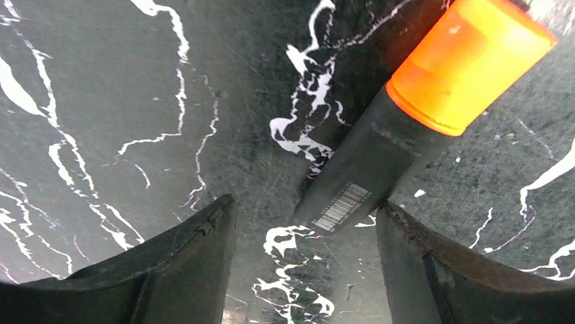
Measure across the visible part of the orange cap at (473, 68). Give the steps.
Physical span ≈ 2.4 cm
Edge pixels: (429, 32), (502, 92)
Span in the image = √((502 - 429)² + (92 - 32)²) = 94 px
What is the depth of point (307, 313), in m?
0.248
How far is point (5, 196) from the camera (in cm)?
18.7
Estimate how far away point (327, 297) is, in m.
0.227
